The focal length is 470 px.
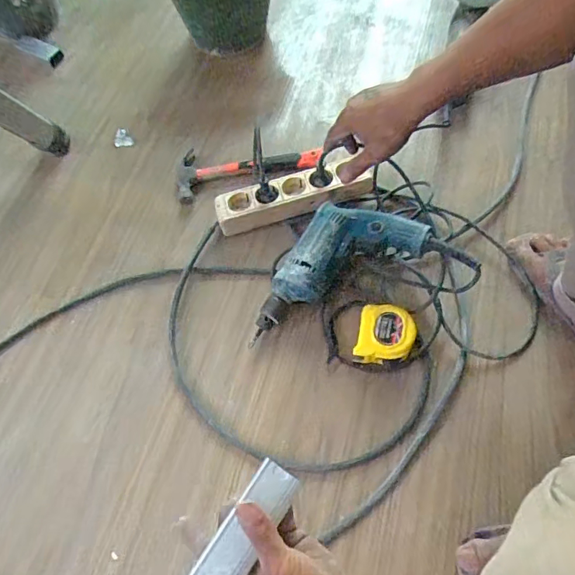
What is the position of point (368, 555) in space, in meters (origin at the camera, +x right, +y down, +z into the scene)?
(0.095, 0.315, 0.547)

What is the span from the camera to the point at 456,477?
0.589 m

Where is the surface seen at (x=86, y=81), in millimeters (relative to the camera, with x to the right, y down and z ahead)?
(-429, -440, 995)

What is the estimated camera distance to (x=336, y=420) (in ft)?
2.035

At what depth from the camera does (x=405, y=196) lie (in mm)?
740

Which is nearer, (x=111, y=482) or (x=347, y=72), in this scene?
(x=111, y=482)

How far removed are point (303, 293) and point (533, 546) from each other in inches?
17.26

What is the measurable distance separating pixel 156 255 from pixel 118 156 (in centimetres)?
18.9

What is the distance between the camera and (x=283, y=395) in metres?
0.645

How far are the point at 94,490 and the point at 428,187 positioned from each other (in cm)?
64.2

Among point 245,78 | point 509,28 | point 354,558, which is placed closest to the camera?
point 509,28

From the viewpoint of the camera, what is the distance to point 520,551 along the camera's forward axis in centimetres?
24.2

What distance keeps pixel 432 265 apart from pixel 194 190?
39.9 centimetres

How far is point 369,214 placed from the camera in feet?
2.147

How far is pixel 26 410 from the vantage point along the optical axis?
0.633m

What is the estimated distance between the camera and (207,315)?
0.690 metres

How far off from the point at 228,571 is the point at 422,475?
0.971ft

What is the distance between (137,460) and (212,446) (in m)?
0.104

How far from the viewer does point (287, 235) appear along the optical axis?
74.8cm

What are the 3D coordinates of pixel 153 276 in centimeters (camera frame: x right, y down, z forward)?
(-20.8, -1.8, 72.1)

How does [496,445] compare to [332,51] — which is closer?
[496,445]

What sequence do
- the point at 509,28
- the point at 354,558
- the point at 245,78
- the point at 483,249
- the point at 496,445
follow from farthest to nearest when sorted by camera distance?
1. the point at 245,78
2. the point at 483,249
3. the point at 496,445
4. the point at 354,558
5. the point at 509,28

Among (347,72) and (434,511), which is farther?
(347,72)
